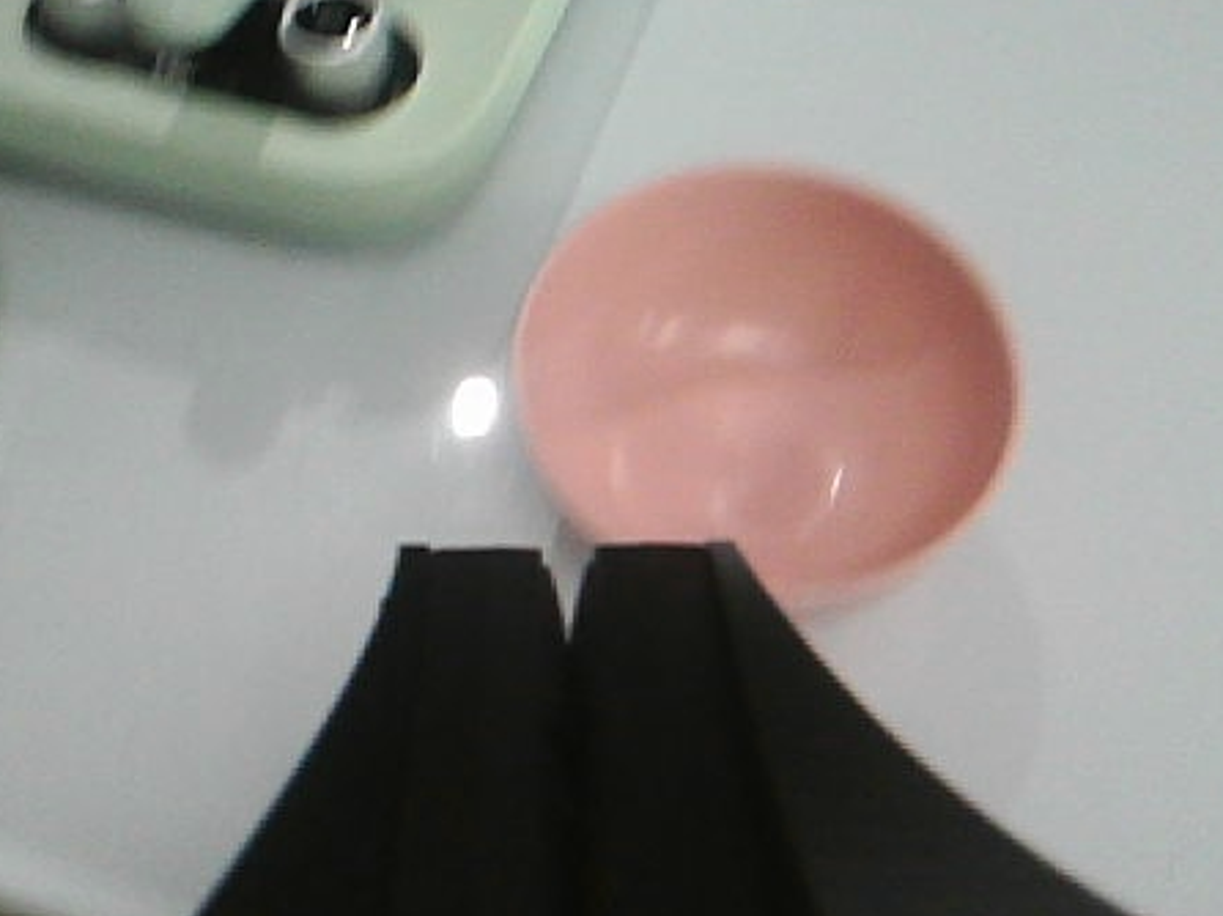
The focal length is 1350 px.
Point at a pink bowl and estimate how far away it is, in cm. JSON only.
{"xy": [760, 363], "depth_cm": 40.9}
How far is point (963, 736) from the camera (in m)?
0.356
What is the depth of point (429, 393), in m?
0.428
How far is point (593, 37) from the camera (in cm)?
53.2
